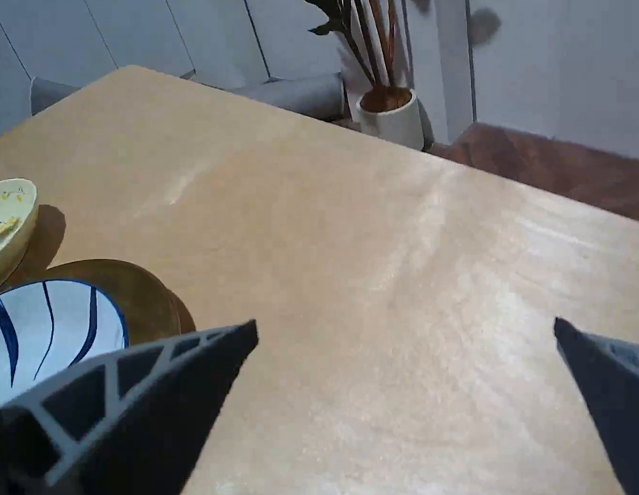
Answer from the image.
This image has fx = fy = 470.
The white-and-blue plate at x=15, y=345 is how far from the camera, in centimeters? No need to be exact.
32cm

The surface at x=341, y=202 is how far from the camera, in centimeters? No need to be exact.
36cm

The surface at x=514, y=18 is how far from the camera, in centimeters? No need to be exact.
137cm

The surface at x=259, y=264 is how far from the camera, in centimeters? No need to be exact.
34cm

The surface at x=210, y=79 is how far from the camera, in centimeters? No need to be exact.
268cm

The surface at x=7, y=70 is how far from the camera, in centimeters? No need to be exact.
206cm

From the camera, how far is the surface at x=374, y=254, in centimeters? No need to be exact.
31cm

